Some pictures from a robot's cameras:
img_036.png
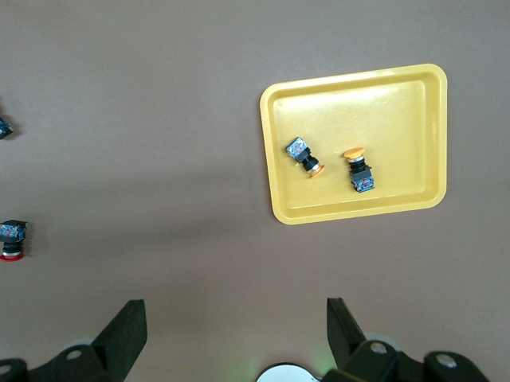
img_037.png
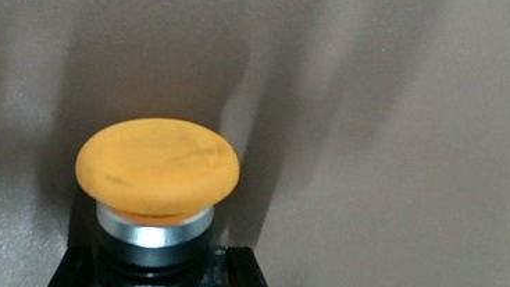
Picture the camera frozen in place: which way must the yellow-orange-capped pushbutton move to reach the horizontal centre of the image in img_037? right
